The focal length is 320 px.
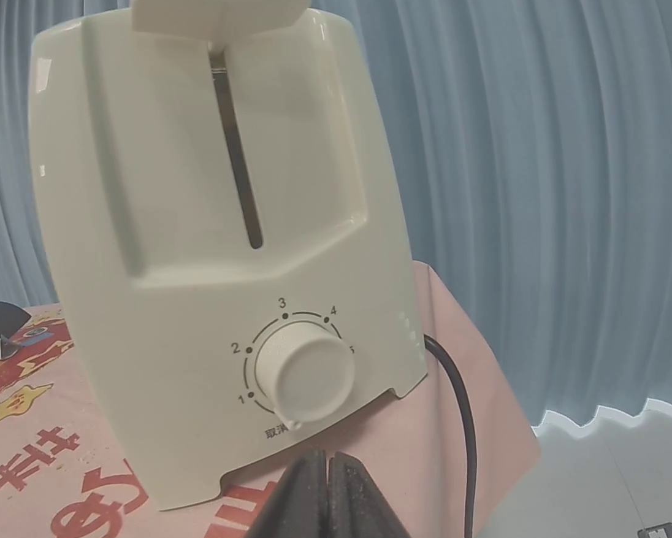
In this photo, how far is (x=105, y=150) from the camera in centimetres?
7.0

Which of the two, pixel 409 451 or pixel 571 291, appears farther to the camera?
pixel 571 291

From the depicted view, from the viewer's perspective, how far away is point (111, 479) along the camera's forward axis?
0.104m

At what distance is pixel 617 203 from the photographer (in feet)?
2.128

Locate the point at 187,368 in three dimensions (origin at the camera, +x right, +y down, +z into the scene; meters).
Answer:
(-0.043, 0.028, 0.084)

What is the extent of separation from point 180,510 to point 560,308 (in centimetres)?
100.6

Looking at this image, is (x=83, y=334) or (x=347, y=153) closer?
(x=83, y=334)

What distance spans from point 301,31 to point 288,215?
0.219 ft

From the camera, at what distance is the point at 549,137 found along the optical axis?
2.236 ft

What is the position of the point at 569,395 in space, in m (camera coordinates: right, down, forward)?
(0.785, 0.411, 0.868)

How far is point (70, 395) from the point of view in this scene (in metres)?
0.178

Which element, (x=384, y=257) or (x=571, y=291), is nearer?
(x=384, y=257)

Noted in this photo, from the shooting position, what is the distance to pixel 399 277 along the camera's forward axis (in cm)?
12.4

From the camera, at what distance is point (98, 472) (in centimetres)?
10.7

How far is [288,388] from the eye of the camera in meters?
0.088

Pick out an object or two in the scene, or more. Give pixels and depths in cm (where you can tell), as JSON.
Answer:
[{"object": "cord", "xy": [472, 459]}, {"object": "lever", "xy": [221, 1]}, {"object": "dial", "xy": [303, 370], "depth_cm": 9.0}]

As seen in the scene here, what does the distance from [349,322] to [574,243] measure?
35.32 inches

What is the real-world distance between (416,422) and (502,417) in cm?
22.1
